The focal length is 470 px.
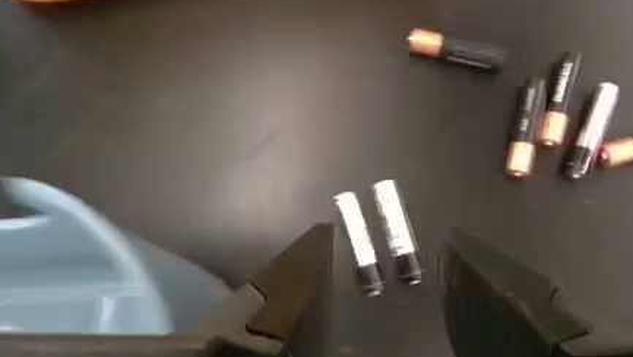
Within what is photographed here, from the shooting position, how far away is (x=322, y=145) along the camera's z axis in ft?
0.715

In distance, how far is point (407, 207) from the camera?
0.208 m

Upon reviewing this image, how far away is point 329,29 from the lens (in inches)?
8.95

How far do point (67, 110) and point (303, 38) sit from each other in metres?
0.120

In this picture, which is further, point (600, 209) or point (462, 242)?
point (600, 209)

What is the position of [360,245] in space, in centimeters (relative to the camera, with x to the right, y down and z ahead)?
(1.9, 2.9, 20.6)

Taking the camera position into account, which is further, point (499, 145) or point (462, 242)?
point (499, 145)

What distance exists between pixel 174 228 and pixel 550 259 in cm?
16.6

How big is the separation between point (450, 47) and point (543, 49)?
0.145 ft

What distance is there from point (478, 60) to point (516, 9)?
35 millimetres

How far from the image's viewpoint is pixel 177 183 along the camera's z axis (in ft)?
0.733

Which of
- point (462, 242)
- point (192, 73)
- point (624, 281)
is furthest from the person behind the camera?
point (192, 73)

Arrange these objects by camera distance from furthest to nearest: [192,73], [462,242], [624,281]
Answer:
[192,73] > [624,281] > [462,242]

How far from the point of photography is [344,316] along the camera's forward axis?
20.4 cm

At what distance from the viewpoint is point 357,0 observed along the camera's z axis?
0.748ft

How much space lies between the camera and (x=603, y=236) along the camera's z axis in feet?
0.642

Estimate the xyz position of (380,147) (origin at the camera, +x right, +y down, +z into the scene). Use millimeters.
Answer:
(29, -14, 214)

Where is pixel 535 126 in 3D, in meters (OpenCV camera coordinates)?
(0.095, -0.022, 0.199)

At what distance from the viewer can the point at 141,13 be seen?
241 mm

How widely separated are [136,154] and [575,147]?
19.9 centimetres

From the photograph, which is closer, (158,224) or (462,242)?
(462,242)

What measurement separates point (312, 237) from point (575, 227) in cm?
15.1

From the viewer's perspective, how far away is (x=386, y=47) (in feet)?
0.729
